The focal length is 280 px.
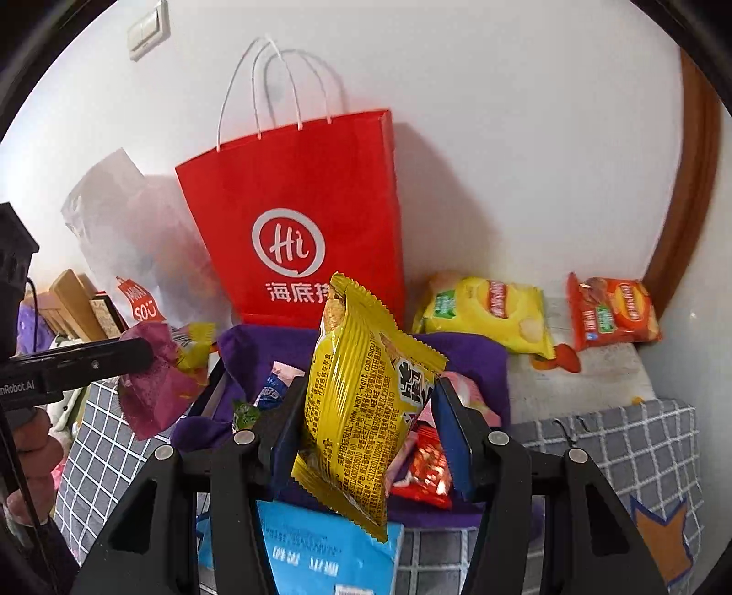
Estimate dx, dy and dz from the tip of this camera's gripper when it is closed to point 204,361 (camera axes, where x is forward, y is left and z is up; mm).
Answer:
(25, 108, 5)

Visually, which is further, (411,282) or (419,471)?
(411,282)

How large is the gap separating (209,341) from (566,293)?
489mm

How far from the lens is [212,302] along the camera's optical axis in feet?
1.194

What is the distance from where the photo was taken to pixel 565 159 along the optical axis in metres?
0.257

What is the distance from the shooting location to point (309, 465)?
8.8 cm

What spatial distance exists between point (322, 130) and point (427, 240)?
0.222 metres

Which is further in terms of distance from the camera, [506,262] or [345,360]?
[506,262]

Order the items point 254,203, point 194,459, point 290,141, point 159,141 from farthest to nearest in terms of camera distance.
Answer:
1. point 159,141
2. point 254,203
3. point 290,141
4. point 194,459

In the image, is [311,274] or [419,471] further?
[311,274]

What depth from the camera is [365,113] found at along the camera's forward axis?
10.12 inches

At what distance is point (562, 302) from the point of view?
0.391m

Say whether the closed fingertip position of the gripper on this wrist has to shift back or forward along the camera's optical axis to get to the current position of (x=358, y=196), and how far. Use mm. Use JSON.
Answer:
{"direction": "forward", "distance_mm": 103}

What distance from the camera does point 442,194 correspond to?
1.071 ft

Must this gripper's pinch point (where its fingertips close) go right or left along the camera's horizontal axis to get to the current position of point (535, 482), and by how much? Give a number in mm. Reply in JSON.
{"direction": "right", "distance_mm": 43}

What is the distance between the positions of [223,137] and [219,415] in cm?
35.7

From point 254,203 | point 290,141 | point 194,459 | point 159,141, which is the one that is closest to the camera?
point 194,459

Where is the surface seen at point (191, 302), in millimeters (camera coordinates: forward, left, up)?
(338, 255, 13)

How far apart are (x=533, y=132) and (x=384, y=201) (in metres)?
0.218

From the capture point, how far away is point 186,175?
0.744ft

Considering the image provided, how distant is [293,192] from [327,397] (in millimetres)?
214

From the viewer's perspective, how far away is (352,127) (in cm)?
18.8

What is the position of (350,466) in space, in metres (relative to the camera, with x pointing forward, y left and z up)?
(0.079, 0.007, -0.049)

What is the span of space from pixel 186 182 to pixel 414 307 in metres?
0.339

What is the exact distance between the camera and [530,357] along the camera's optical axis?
325 millimetres

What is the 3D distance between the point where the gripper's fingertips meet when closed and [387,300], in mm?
187

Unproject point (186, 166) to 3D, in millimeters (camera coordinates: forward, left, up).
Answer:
(220, 195, 152)
